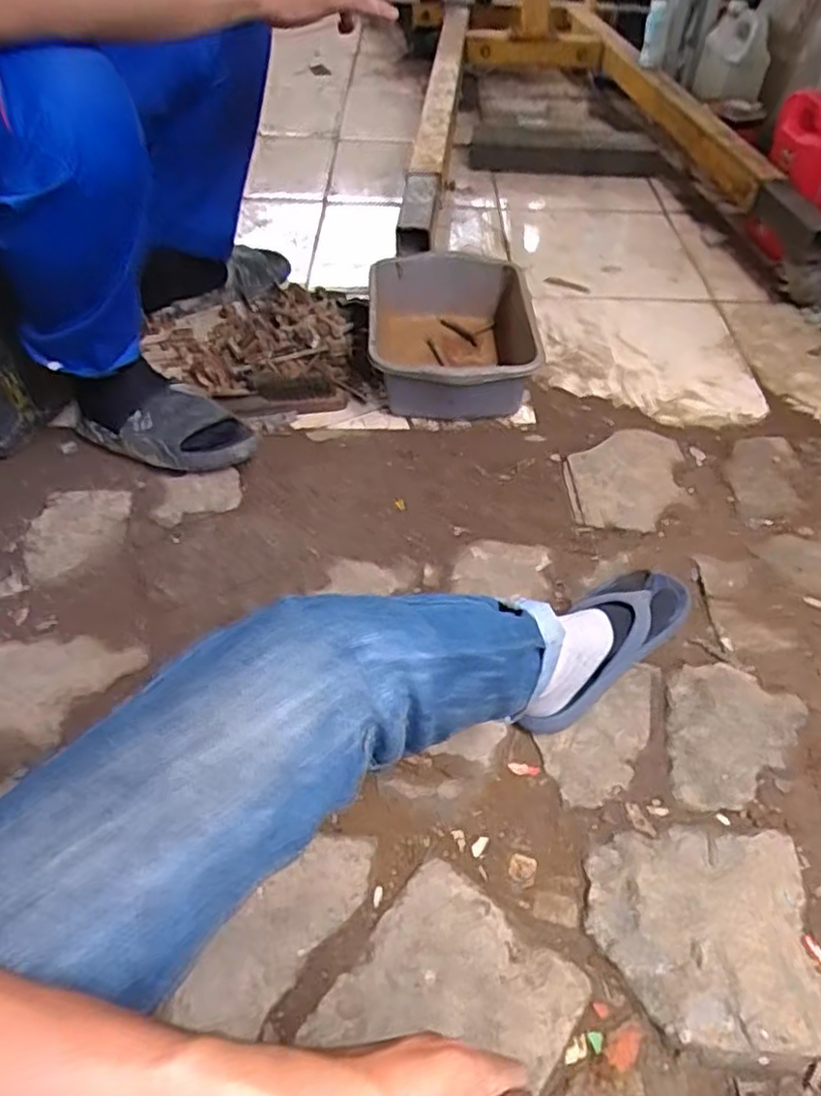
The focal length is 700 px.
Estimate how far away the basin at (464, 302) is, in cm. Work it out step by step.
Edges: (368, 337), (539, 337)
Physical size: about 28.9 cm
Size in the image = 539 - 368 = 171 px
Depth = focal length * physical size / size in the image = 700 * 28.9 / 171 = 118.3 cm
